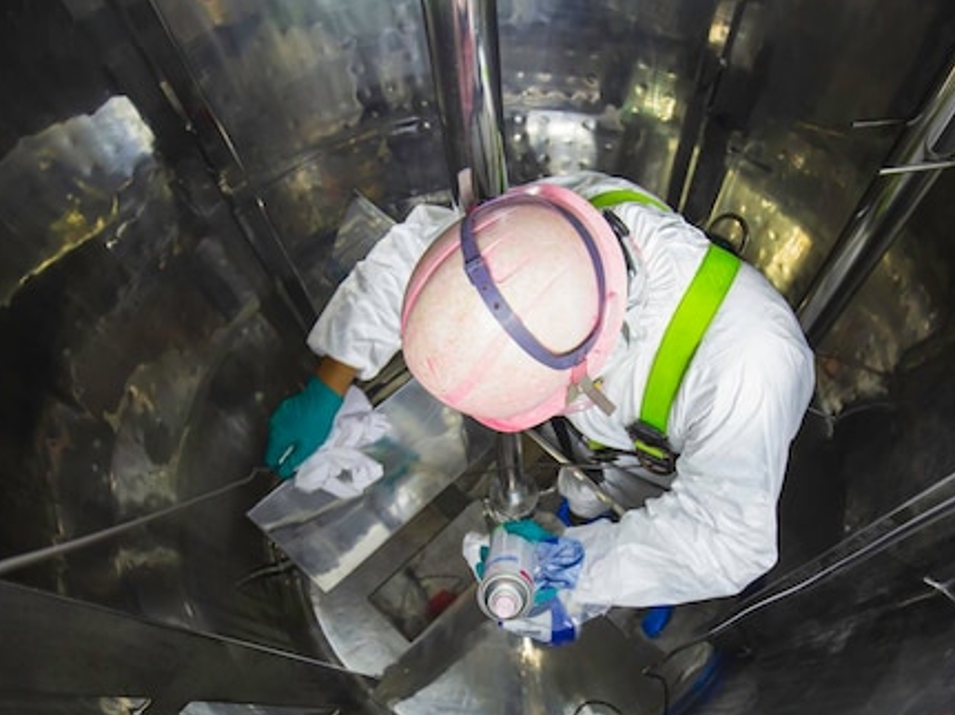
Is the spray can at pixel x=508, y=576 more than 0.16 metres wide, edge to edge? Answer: no
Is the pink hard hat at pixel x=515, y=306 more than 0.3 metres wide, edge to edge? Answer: no
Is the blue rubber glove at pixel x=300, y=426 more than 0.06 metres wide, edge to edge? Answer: yes
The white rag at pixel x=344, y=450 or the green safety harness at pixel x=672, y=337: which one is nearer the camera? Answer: the green safety harness
